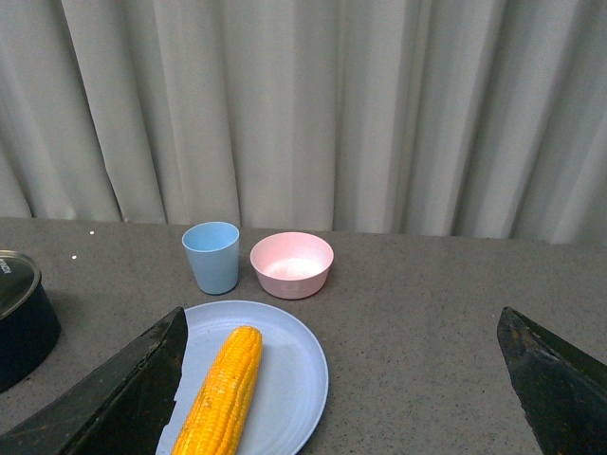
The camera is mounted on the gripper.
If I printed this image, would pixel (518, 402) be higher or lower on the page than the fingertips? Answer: lower
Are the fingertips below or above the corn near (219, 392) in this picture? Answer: above
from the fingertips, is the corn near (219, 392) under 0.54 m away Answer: yes
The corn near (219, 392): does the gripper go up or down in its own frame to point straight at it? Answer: down
